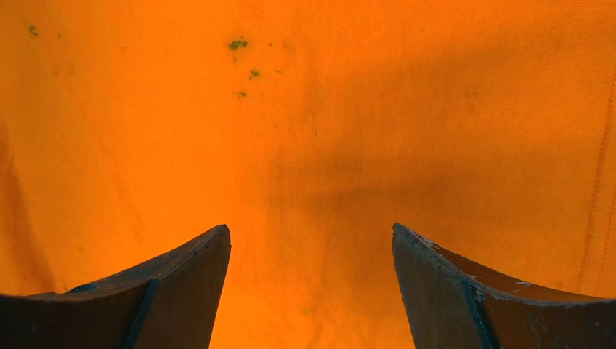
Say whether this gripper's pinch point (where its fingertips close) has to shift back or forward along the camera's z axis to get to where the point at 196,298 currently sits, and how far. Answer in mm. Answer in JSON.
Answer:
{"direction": "back", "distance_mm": 45}

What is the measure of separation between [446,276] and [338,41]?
0.444 feet

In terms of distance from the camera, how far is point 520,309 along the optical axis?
5.6cm

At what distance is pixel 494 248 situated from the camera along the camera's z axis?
0.162 meters

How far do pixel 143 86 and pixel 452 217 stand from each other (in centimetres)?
22.0

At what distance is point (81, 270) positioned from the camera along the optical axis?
0.283 meters

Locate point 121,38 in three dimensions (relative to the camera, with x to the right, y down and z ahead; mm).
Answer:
(-137, -100, 223)

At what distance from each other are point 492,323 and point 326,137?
0.134 meters

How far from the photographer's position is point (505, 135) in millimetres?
152

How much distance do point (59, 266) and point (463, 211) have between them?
0.349 metres

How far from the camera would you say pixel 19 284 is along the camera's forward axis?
0.324 m

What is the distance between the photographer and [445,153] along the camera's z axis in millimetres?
163

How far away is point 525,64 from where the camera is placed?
144mm

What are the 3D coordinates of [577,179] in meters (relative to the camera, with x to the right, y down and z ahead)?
(0.122, 0.000, 0.145)

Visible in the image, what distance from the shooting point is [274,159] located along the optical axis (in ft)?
0.647

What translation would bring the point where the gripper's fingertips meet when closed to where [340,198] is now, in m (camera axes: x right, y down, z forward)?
(0.017, -0.015, 0.038)

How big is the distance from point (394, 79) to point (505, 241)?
0.101m

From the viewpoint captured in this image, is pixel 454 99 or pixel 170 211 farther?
pixel 170 211

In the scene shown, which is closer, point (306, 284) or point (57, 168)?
point (306, 284)

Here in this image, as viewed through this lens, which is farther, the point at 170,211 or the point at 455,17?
the point at 170,211

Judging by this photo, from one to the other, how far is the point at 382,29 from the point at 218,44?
102 millimetres

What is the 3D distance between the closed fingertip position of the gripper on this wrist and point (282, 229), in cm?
5.8

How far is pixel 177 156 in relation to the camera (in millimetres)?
223

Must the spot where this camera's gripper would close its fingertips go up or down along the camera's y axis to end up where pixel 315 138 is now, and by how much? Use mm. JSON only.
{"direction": "up", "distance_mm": 50}

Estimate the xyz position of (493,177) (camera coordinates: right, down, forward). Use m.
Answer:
(0.090, -0.001, 0.157)

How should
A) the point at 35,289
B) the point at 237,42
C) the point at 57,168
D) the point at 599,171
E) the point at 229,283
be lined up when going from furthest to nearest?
1. the point at 35,289
2. the point at 57,168
3. the point at 229,283
4. the point at 237,42
5. the point at 599,171

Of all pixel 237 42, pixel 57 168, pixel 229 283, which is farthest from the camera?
pixel 57 168
